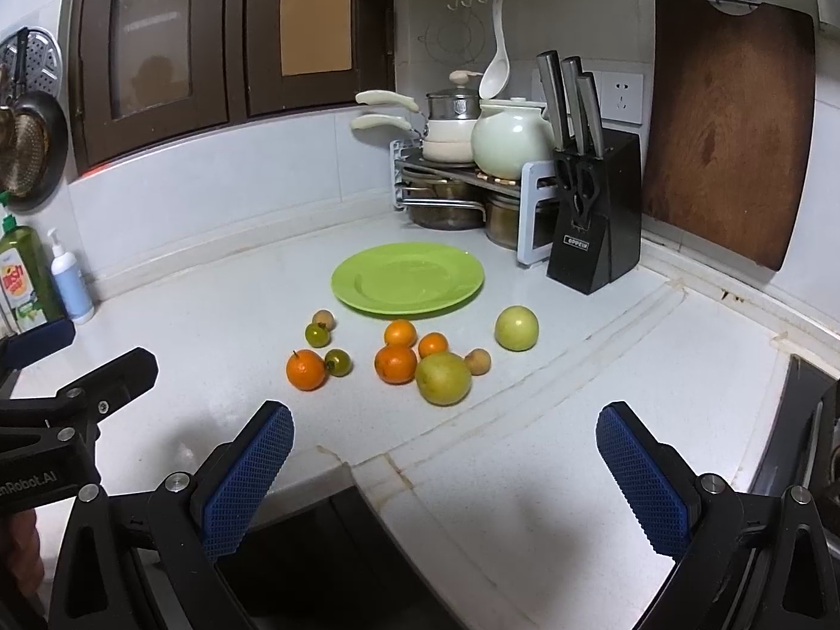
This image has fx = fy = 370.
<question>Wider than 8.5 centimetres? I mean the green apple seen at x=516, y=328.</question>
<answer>Nope.</answer>
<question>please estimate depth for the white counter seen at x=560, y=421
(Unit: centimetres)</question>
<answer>31.4 centimetres.</answer>
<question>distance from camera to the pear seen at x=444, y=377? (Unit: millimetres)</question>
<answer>319 millimetres.</answer>
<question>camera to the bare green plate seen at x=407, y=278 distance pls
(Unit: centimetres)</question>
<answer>55.3 centimetres.</answer>
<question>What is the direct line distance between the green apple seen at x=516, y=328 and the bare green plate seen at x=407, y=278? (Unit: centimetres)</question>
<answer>21.9 centimetres.</answer>
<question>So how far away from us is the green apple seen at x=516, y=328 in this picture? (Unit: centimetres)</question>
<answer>38.9 centimetres.</answer>
